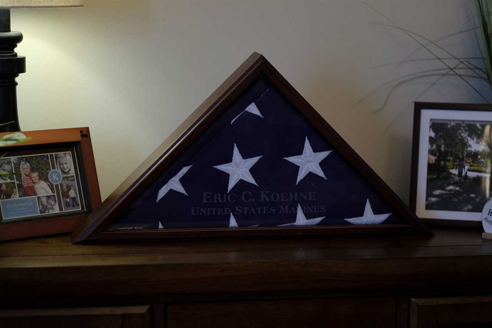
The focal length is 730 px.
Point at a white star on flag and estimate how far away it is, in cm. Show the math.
Position in the image: (308, 161)
Opposite edges: (297, 173), (331, 150)
Span in the image = √((331 - 297)² + (173 - 150)²) = 41 px
True span ≈ 7.8 cm
Depth = focal length · true span / span in the image = 730 · 7.8 / 41 = 138.9 cm
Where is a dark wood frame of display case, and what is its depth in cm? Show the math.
Position in the image: (196, 129)
Opposite edges: (73, 232), (364, 163)
Span in the image = √((364 - 73)² + (232 - 163)²) = 299 px
True span ≈ 55.2 cm
Depth = focal length · true span / span in the image = 730 · 55.2 / 299 = 134.8 cm
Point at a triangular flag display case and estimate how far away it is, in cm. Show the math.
Position in the image: (251, 173)
Opposite edges: (72, 235), (369, 168)
Span in the image = √((369 - 72)² + (235 - 168)²) = 304 px
True span ≈ 57.0 cm
Depth = focal length · true span / span in the image = 730 · 57.0 / 304 = 136.9 cm
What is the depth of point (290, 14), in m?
1.590
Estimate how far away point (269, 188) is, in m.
1.370
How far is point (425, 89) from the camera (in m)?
1.665
